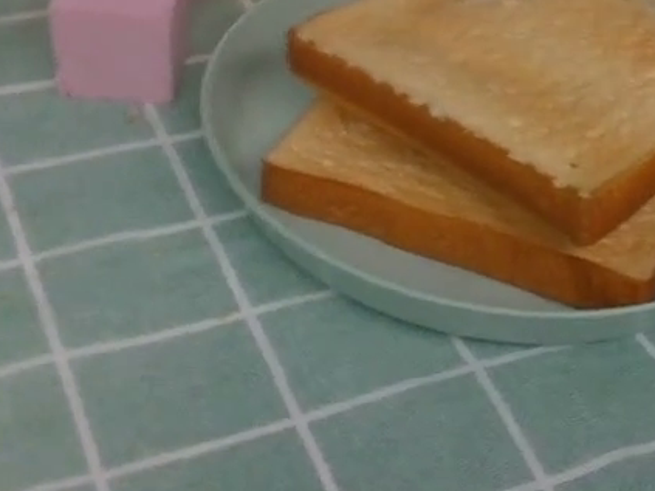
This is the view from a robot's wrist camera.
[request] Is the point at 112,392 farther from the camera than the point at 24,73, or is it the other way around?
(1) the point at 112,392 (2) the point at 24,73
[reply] (2) the point at 24,73
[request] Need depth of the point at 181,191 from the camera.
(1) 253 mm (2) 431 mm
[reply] (2) 431 mm
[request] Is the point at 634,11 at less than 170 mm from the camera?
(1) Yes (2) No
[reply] (2) No
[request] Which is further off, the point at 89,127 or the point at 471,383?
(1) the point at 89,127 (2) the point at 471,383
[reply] (1) the point at 89,127
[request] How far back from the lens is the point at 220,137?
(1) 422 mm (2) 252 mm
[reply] (1) 422 mm
